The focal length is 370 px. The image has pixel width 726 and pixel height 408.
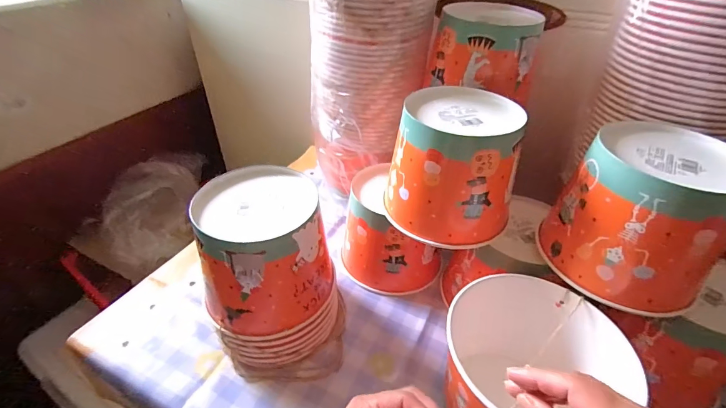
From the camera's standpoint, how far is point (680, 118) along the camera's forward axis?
1.298 ft

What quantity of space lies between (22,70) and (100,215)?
1.056 ft

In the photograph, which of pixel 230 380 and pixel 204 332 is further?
pixel 204 332

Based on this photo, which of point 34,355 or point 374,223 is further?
point 34,355

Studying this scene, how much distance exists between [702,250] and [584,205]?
0.10 metres

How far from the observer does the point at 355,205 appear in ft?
1.66

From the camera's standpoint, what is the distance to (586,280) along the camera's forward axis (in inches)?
14.71

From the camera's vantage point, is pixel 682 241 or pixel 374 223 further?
pixel 374 223

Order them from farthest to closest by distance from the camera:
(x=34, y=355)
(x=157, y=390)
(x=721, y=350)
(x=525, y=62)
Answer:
(x=34, y=355) → (x=525, y=62) → (x=157, y=390) → (x=721, y=350)

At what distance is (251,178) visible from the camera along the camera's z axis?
1.437 ft

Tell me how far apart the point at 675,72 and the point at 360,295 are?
45.5 centimetres

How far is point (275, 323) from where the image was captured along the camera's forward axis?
403mm

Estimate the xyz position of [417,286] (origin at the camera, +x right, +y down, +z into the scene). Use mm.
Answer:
(80, 121, 542)

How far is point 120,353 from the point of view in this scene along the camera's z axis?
45.1 cm

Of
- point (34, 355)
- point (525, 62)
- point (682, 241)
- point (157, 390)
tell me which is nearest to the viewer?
point (682, 241)

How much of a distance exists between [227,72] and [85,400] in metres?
0.88

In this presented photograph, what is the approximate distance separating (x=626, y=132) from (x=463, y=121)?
165 millimetres

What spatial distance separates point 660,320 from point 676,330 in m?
0.01

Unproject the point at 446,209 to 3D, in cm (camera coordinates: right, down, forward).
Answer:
(9.2, 0.7, 40.5)

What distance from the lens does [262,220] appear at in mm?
380

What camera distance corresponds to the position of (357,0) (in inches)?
17.79

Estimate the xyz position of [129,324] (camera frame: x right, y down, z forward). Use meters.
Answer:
(-0.308, 0.158, 0.485)

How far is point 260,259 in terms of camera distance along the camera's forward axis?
1.170 ft
